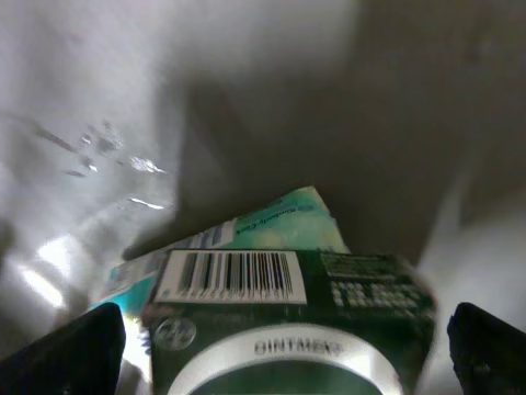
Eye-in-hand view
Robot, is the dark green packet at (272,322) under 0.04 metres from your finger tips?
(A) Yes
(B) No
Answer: A
